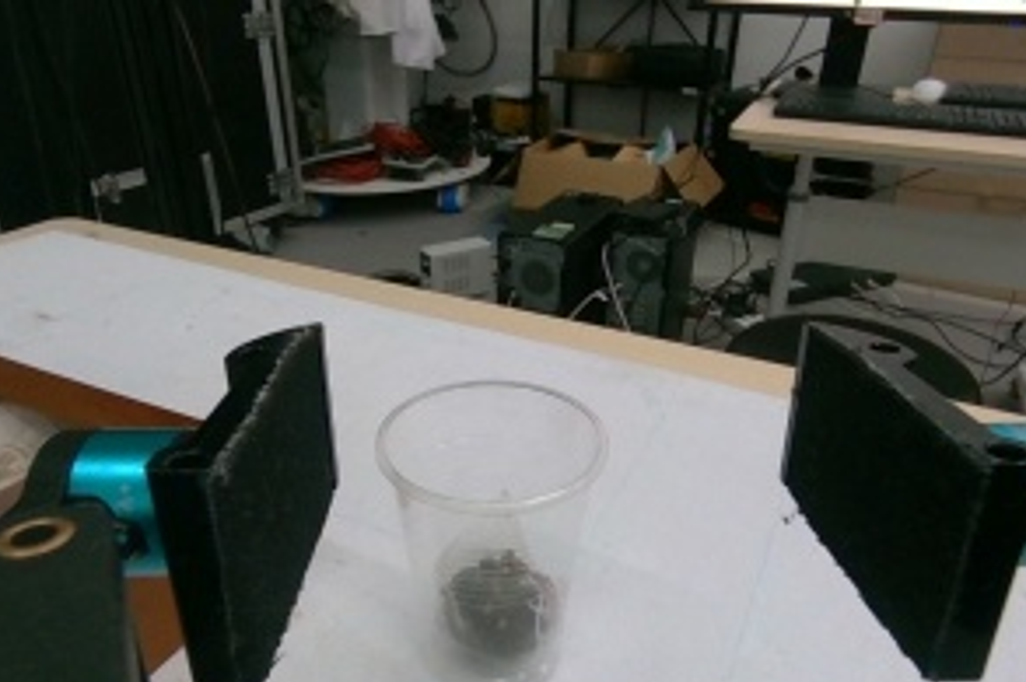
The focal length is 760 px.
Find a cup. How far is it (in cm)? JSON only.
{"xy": [491, 445], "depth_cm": 26.1}
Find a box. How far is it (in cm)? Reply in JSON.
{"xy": [569, 162], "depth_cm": 258.4}
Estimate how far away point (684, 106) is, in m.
3.06
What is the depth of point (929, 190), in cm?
214.3
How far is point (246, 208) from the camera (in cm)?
240.0
